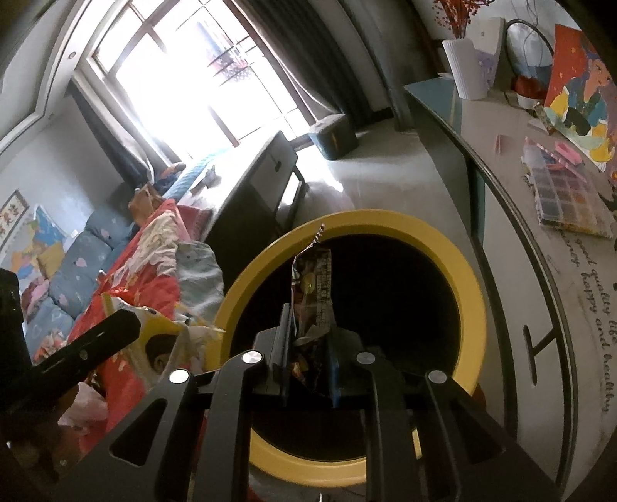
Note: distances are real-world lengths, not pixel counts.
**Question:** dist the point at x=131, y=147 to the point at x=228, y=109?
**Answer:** 119.8 centimeters

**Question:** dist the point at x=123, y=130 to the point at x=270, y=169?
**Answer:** 221.6 centimeters

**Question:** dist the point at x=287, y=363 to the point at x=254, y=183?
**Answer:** 101.0 centimeters

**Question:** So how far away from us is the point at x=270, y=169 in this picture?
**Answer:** 114.6 centimeters

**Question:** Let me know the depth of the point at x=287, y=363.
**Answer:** 7.7 centimeters

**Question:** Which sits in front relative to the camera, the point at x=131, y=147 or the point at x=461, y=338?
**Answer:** The point at x=461, y=338

